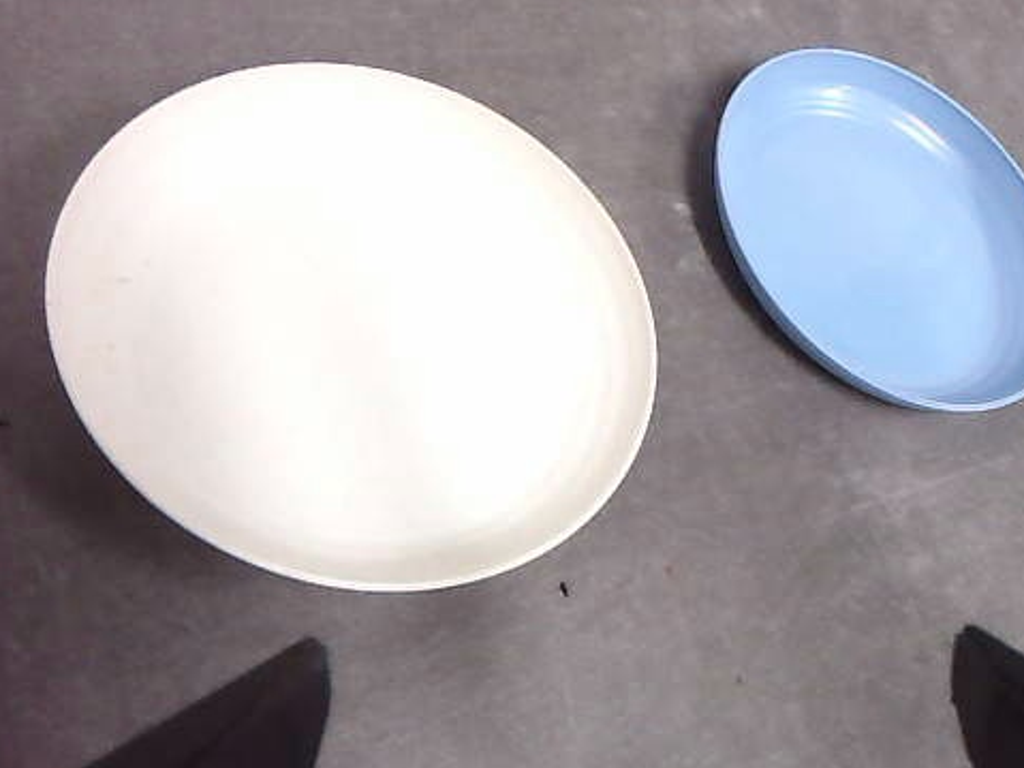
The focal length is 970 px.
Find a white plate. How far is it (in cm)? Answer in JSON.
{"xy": [351, 319], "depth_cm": 34.7}
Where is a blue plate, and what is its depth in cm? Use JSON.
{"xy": [888, 227], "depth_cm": 48.8}
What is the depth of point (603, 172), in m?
0.432
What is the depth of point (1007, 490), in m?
0.457
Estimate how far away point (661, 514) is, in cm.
37.6
